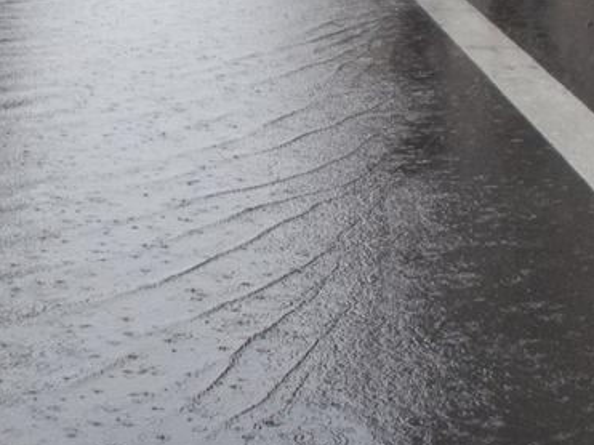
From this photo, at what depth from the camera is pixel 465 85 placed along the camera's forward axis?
35.4 feet

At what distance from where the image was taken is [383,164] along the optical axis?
28.7 ft

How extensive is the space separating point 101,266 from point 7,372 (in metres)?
1.19

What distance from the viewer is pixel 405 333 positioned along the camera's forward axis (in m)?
6.30

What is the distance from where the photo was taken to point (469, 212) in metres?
7.93

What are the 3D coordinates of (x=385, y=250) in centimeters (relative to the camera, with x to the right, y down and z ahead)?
(26, 8, 730)

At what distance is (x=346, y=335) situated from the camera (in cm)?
627

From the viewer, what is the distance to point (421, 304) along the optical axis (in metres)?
6.63

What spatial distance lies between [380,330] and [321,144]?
2.84 m

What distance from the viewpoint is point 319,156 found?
8861 millimetres

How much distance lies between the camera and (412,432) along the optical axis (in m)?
5.41

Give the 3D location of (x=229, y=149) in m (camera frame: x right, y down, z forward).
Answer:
(-0.25, -0.27, 8.94)

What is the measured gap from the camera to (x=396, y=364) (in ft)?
19.7

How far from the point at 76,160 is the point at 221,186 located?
715 millimetres

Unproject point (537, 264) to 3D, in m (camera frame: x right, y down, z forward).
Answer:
(0.69, 0.12, 7.16)

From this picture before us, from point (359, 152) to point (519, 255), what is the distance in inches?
70.0

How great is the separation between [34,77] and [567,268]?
422 cm
